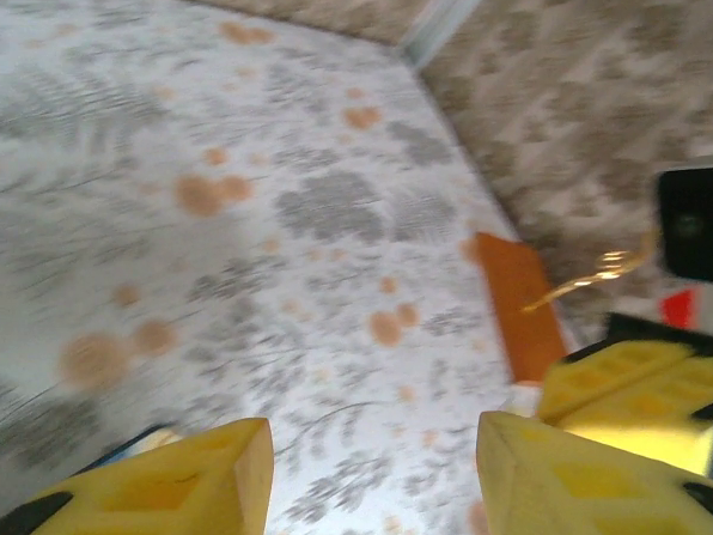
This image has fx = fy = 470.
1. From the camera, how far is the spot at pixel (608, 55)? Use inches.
About 25.2 in from the camera.
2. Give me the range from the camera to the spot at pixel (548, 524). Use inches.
Roughly 2.3 in from the viewpoint.
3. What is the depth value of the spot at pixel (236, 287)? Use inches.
About 15.9 in.
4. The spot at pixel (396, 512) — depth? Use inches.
Close to 15.1 in.
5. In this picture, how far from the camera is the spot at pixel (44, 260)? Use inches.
12.9 in, roughly.
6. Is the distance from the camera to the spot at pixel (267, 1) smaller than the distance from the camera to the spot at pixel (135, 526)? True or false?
False.
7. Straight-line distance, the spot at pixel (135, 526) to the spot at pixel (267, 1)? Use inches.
It's about 27.1 in.
